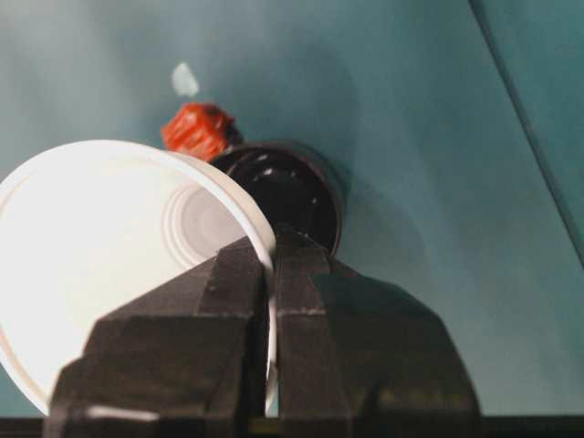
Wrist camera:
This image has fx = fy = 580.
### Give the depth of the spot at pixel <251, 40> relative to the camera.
30.7 centimetres.

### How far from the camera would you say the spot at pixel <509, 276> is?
31.5 centimetres.

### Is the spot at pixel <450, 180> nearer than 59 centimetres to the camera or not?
Yes.

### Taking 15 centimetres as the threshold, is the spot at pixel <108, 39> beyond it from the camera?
Yes.

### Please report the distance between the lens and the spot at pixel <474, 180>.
30.7 centimetres.

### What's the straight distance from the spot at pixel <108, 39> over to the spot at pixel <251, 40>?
8.2 centimetres.

